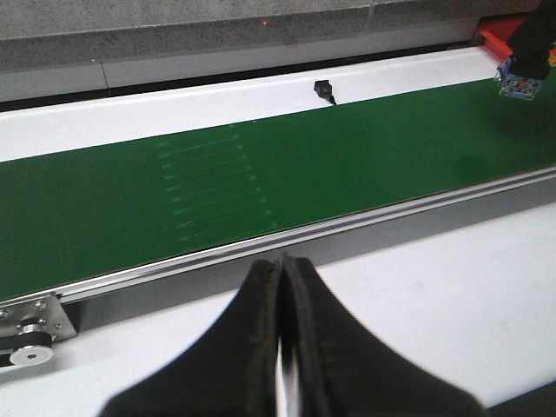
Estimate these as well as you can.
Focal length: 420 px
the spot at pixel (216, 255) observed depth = 34.6 cm.
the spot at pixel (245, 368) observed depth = 6.7 cm.
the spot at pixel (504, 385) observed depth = 34.7 cm.
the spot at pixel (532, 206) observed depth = 47.8 cm.
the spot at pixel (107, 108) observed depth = 56.2 cm.
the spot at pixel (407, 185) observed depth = 39.8 cm.
